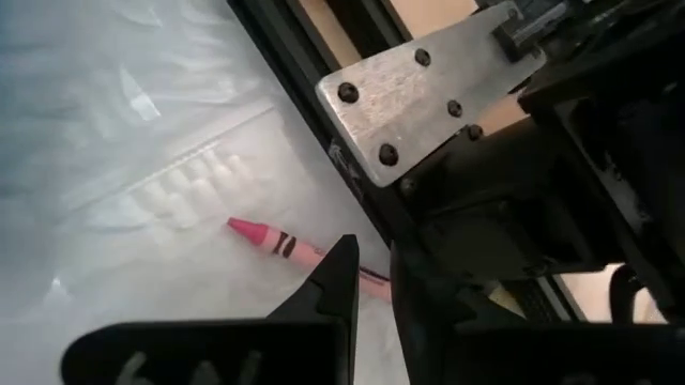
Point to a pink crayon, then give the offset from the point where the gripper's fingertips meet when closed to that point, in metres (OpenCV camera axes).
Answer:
(272,245), offset (-0.038, 0.001, 0.022)

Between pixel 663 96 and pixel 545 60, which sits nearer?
pixel 663 96

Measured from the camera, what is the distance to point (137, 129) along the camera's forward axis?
122 mm

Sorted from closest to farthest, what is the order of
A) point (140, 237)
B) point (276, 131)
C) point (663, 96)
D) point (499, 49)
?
point (663, 96) → point (140, 237) → point (276, 131) → point (499, 49)

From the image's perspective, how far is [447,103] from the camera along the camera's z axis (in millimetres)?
180

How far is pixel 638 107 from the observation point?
0.066m

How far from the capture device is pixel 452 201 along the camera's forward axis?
131 mm

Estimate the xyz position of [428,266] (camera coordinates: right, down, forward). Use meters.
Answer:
(0.020, 0.017, 0.081)

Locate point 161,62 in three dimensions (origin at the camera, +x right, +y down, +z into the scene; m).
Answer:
(-0.070, -0.051, 0.132)

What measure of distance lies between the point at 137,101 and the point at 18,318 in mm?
76

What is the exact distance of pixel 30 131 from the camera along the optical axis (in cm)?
10.6

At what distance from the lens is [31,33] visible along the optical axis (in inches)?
4.44

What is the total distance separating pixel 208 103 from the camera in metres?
0.138

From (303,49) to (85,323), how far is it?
0.128 m

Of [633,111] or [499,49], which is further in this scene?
[499,49]

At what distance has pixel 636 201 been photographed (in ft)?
0.220

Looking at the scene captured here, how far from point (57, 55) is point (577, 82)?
0.157 m

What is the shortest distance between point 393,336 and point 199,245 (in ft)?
0.294
